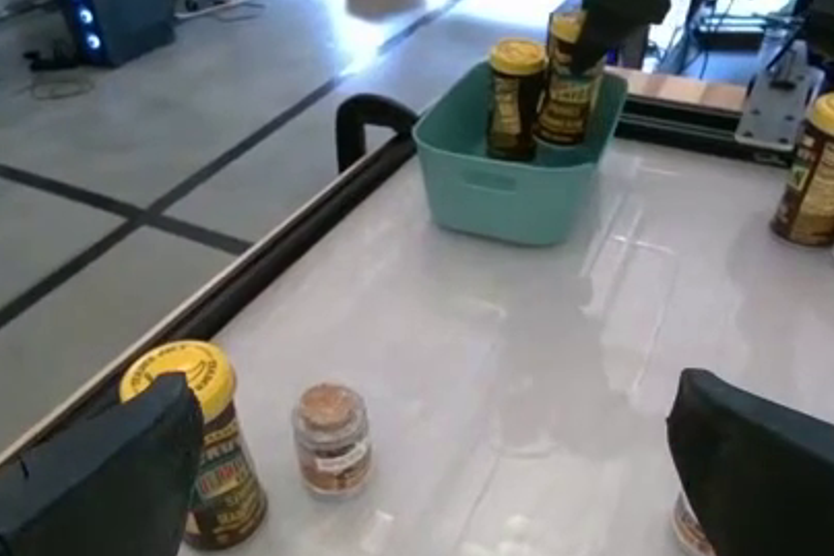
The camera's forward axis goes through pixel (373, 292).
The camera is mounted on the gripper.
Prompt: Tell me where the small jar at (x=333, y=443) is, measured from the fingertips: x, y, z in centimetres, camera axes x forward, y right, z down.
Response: [23.5, -3.1, 5.9]

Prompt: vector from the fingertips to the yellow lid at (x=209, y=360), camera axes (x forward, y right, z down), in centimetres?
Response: [19.7, -8.5, 1.3]

